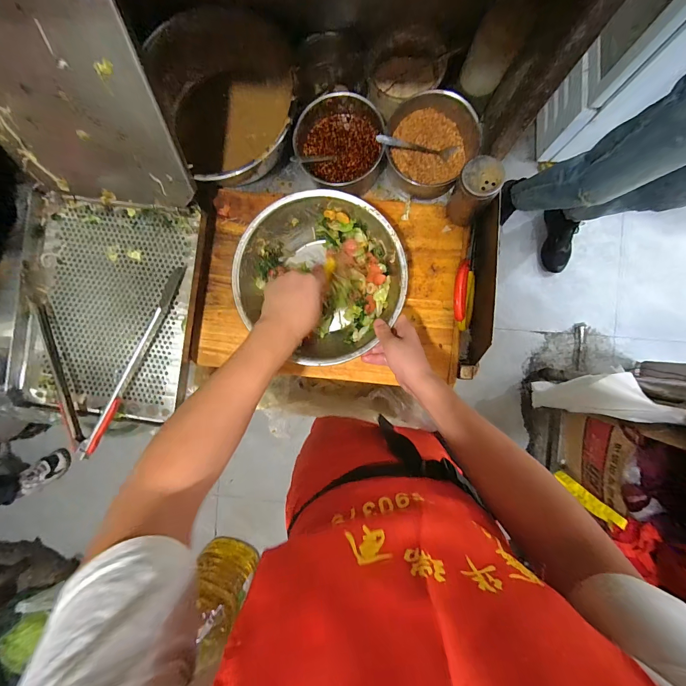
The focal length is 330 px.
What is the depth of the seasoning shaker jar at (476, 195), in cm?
54.1
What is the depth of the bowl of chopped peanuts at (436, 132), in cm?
56.7
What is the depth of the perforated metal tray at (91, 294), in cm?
58.8
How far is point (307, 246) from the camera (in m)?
0.52
